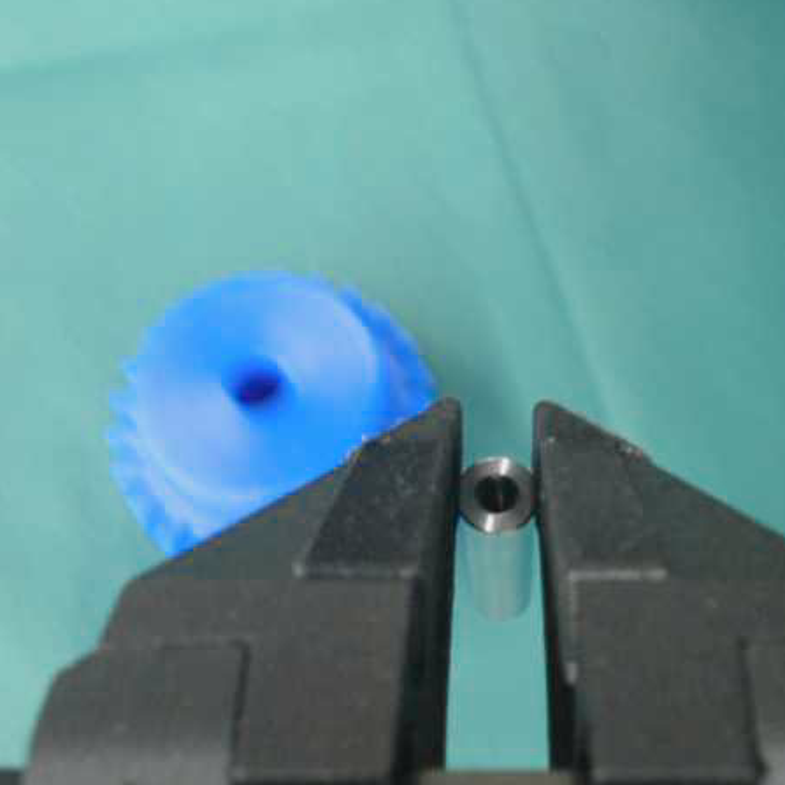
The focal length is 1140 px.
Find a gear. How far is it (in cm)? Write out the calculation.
Location: (259, 418)
Edge pixels: (111, 466), (382, 311)
Size in pixels = √((382 - 111)² + (466 - 311)²) = 312 px
Actual size ≈ 7.5 cm
Distance = focal length × actual size / size in pixels = 1140 × 7.5 / 312 = 27.4 cm
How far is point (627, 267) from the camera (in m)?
0.329
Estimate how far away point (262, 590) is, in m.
0.092
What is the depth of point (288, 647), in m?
0.084
